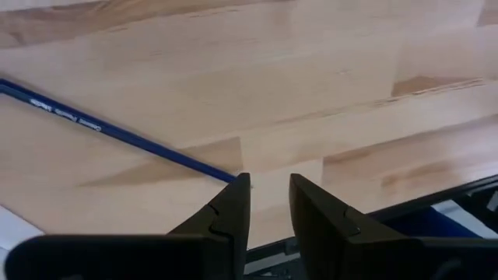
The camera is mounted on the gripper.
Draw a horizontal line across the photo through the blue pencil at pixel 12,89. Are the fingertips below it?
yes
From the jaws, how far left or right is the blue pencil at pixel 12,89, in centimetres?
left by 13.2
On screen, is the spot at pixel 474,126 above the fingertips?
yes
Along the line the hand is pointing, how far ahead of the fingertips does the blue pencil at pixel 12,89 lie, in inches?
1.3
